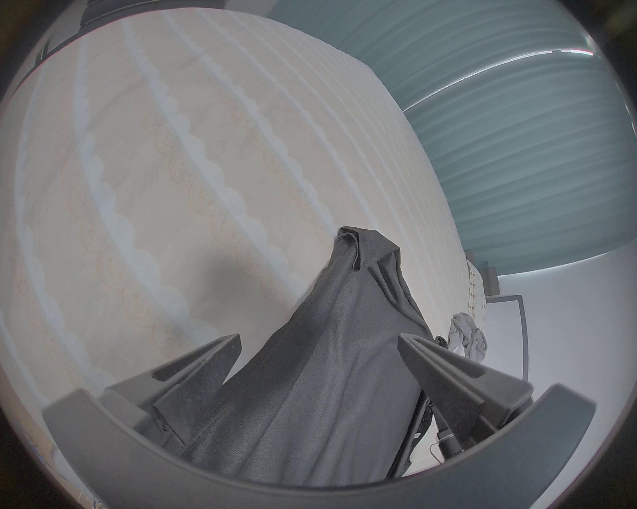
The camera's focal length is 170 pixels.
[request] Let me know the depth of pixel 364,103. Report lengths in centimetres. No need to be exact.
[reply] 36
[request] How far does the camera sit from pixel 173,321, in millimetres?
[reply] 83
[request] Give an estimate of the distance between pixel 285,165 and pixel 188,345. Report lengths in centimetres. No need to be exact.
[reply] 17
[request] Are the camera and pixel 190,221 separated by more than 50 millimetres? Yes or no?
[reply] yes
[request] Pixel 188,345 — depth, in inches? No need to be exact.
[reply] 3
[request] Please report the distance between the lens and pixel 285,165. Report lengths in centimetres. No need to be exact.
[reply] 16
